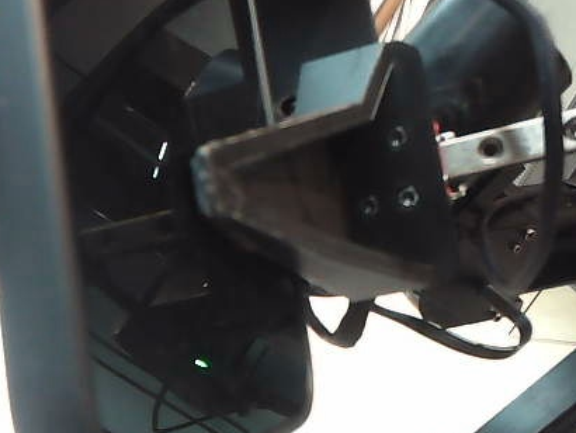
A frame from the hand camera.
Question: Give the 3D distance separating the spot at pixel (378, 360) and the spot at pixel (337, 257).
Answer: 75.7 centimeters

Question: hey which is further back, the spot at pixel (455, 371) or the spot at pixel (65, 324)
Answer: the spot at pixel (455, 371)

Question: What's the z-distance of the spot at pixel (378, 360) from the camera?
Answer: 85.4 centimeters

Question: When you look at this picture and think about how far things are from the camera, which would you say is nearer, the spot at pixel (443, 374) or the spot at pixel (273, 357)?
Answer: the spot at pixel (273, 357)

